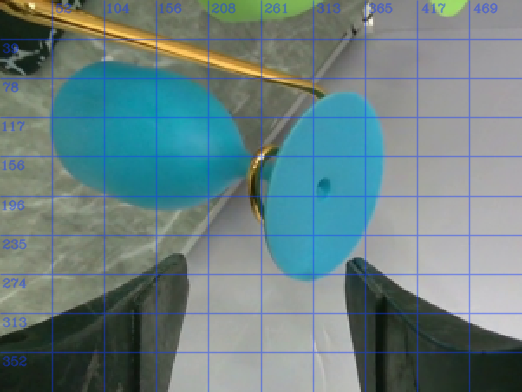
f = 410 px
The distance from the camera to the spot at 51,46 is 32.9 cm.
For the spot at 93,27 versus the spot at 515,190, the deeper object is the spot at 515,190.
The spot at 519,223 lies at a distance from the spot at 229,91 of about 32.9 cm.
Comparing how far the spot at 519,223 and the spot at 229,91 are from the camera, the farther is the spot at 229,91.
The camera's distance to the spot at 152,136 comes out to 19.5 cm.
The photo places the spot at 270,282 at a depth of 44.6 cm.
